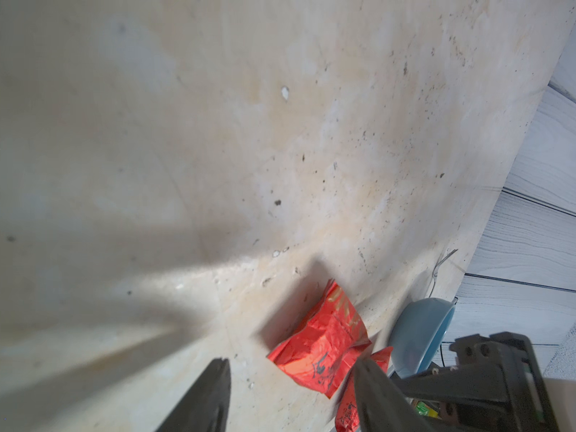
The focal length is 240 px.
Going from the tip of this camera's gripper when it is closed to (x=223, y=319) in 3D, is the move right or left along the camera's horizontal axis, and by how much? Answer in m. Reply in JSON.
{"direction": "left", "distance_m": 0.028}

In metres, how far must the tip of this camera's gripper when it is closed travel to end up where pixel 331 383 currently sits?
0.070

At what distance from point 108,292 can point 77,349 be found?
0.018 metres

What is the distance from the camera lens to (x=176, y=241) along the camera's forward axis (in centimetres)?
8.0

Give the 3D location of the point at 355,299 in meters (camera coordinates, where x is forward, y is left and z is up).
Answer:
(0.196, -0.055, -0.065)

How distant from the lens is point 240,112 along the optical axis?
0.082 metres

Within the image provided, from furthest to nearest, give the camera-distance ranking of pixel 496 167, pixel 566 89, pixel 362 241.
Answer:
pixel 566 89 > pixel 496 167 > pixel 362 241

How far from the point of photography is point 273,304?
12.5cm

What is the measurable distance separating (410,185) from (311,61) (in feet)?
0.461

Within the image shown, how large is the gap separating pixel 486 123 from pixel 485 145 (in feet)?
0.137

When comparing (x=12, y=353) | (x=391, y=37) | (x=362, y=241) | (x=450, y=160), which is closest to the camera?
(x=12, y=353)

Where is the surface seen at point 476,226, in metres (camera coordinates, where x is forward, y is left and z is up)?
(0.480, -0.371, -0.020)

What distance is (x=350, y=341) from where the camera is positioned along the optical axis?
0.142 m

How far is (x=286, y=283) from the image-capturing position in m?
0.127

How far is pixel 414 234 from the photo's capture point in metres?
0.243

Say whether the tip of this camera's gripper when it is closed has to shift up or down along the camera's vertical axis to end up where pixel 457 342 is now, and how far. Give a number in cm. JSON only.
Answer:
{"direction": "down", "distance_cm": 4.4}

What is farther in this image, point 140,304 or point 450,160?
point 450,160

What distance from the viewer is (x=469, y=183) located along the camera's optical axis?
32.7cm

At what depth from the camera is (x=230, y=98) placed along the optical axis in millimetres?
78

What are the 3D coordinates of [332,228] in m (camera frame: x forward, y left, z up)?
(0.140, -0.026, -0.007)

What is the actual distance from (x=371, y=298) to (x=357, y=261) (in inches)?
2.60

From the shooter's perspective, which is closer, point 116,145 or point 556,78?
point 116,145

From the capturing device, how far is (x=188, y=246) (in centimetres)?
8.3

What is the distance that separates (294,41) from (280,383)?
6.96 inches

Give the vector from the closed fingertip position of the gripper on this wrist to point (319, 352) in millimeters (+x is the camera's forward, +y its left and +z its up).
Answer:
(33, -18, -12)

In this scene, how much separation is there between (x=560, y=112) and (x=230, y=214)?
73.6 cm

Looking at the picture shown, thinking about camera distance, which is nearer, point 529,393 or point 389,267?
point 529,393
